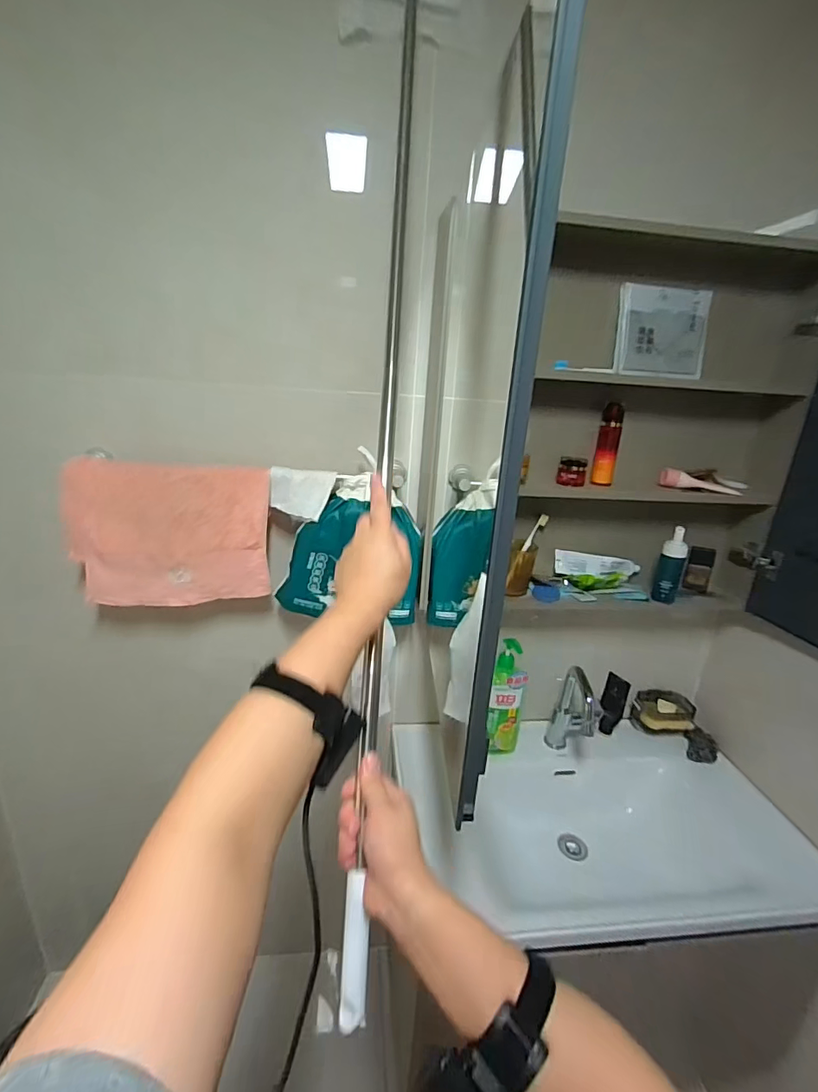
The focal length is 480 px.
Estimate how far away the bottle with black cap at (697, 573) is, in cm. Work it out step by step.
Edges: (704, 546), (693, 594)
Physical span ≈ 11.1 cm
Span in pixels = sqrt((704 - 693)^2 + (594 - 546)^2) = 49 px
Distance from the camera = focal length * physical span / span in pixels = 480 * 11.1 / 49 = 108.7 cm
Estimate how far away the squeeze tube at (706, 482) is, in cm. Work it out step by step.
Edges: (659, 477), (745, 488)
Physical span ≈ 18.2 cm
Span in pixels = sqrt((745 - 659)^2 + (488 - 477)^2) = 87 px
Distance from the camera = focal length * physical span / span in pixels = 480 * 18.2 / 87 = 100.4 cm
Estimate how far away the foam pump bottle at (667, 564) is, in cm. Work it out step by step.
Edges: (682, 526), (661, 603)
Physical span ≈ 16.9 cm
Span in pixels = sqrt((682 - 661)^2 + (603 - 526)^2) = 80 px
Distance from the camera = focal length * physical span / span in pixels = 480 * 16.9 / 80 = 101.4 cm
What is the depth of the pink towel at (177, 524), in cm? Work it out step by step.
Edges: (61, 521), (269, 521)
Physical span ≈ 38.5 cm
Span in pixels = 269 - 61 = 208 px
Distance from the camera = focal length * physical span / span in pixels = 480 * 38.5 / 208 = 88.8 cm
